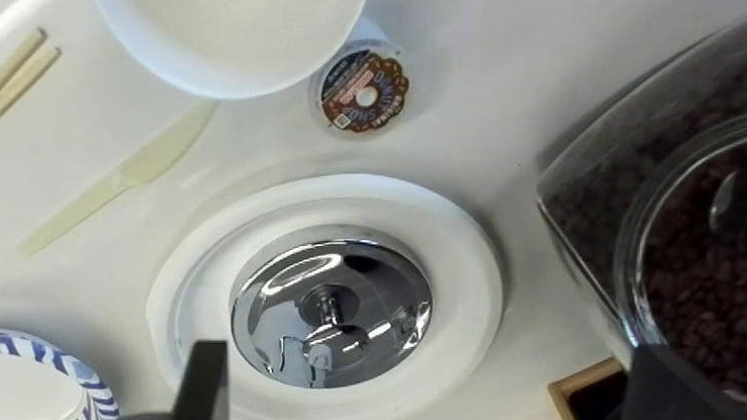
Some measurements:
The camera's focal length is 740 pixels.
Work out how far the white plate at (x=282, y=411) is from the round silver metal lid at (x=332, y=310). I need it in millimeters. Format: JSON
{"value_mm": 100}
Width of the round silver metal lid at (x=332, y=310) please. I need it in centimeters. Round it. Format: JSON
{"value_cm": 13}
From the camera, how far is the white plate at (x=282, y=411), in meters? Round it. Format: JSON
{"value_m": 0.54}
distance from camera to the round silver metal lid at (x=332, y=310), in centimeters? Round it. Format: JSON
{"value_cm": 48}
